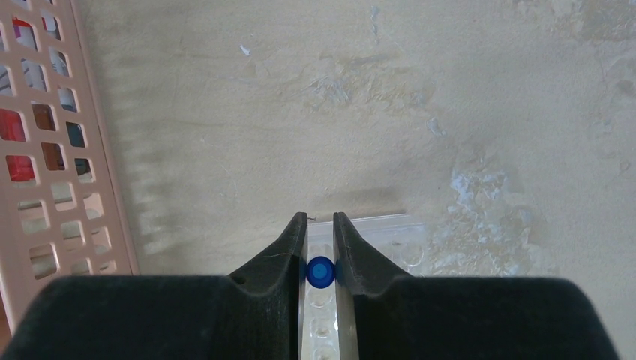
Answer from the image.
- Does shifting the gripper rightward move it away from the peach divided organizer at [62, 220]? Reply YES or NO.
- YES
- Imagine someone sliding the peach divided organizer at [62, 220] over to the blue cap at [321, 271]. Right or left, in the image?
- right
